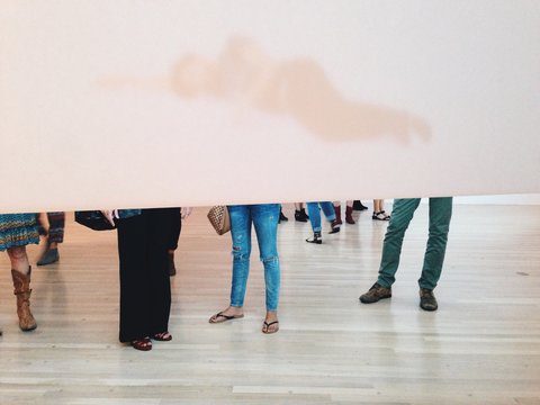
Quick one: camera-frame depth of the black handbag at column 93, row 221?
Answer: about 4.59 m
